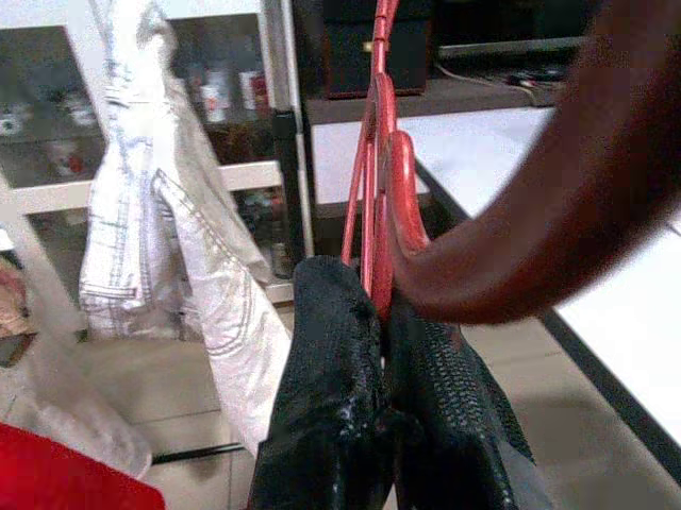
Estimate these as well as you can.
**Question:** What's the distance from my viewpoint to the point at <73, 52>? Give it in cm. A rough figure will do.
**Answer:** 86 cm

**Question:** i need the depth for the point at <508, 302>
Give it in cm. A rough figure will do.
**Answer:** 5 cm

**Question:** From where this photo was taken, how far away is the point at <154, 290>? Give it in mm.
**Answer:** 498 mm

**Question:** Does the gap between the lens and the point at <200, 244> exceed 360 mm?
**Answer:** yep

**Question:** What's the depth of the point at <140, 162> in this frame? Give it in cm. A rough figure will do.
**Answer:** 43 cm

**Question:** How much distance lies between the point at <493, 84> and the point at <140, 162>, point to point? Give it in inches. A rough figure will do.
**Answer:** 38 in

